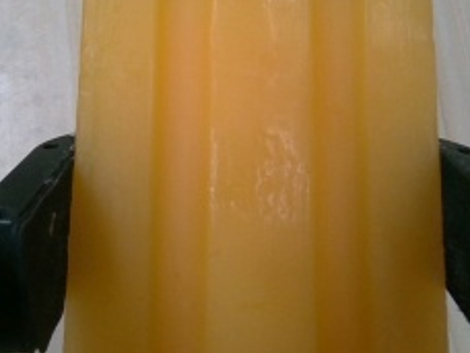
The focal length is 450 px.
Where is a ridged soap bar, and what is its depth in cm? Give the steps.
Location: (256, 240)
Edge pixels: (77, 156), (438, 156)
Size in the image = 438 - 77 = 361 px
Real size ≈ 6.6 cm
Depth = focal length × real size / size in the image = 450 × 6.6 / 361 = 8.2 cm
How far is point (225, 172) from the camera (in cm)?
7.8
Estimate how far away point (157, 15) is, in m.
0.083
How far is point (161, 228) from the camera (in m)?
0.079
